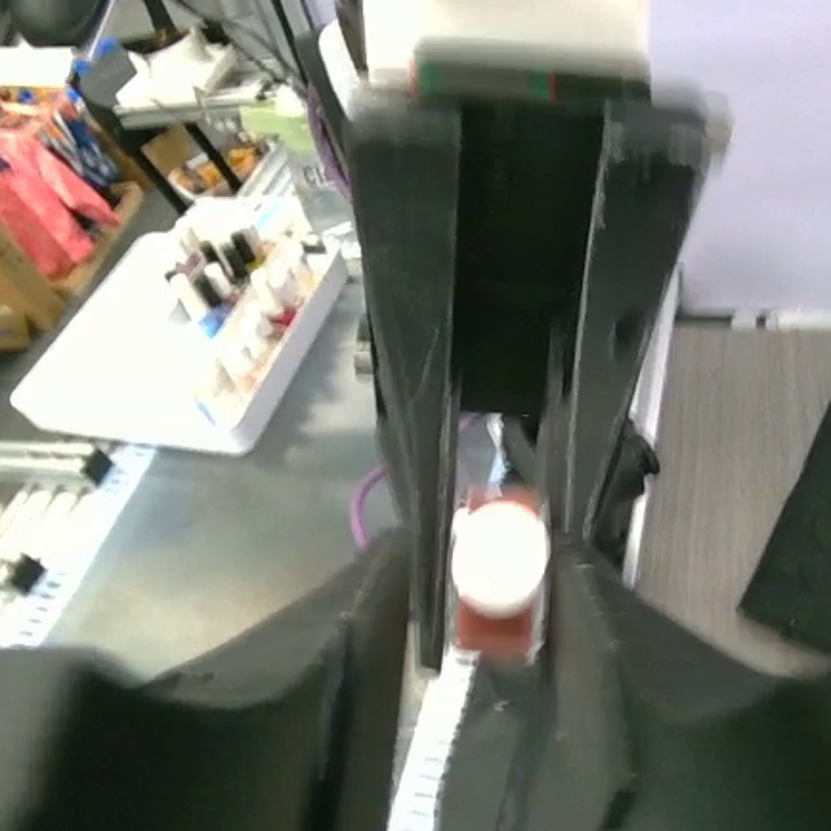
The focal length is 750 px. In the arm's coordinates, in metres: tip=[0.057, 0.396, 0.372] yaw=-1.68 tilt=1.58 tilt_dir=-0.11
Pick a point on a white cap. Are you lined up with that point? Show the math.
White cap: pixel (501, 539)
Going straight down, the gripper lands at: (479, 547)
Error right in the image ≈ 0.007 m
Error up in the image ≈ -0.004 m
Image right, in the arm's axes = (cos(yaw), sin(yaw)) = (cos(-1.68), sin(-1.68)) = (-0.109, -0.994)
Image up, in the arm's axes = (-sin(yaw), cos(yaw)) = (0.994, -0.109)
Move = error right × image right + error up × image up = 0.007 × (-0.109, -0.994) + (-0.004) × (0.994, -0.109) = (-0.005, -0.007) m
Goal = tip + move = (0.057, 0.396) + (-0.005, -0.007) = (0.052, 0.389) m
Length of the move = √((-0.005)² + (-0.007)²) = 0.009 m
Lined up (within 0.02 m)? 0.009 < 0.02, so yes
